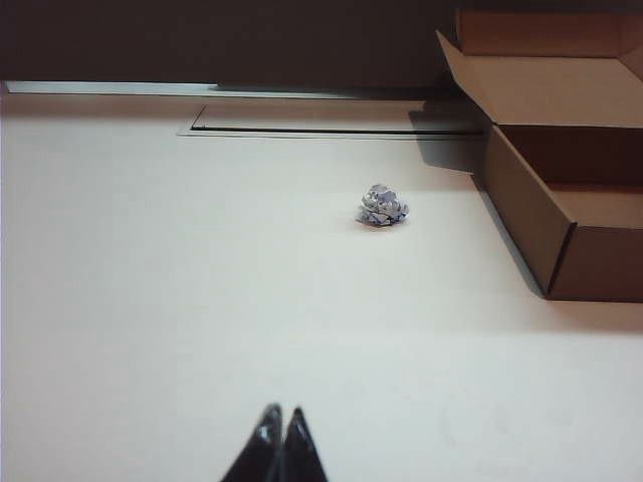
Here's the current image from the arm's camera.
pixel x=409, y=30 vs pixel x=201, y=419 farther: pixel x=409, y=30
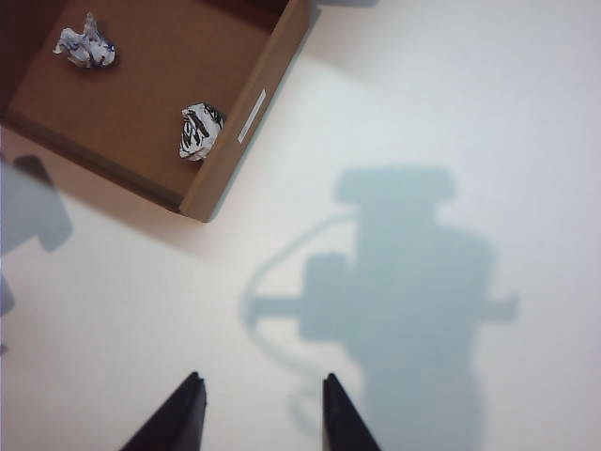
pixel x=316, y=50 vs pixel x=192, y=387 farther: pixel x=316, y=50
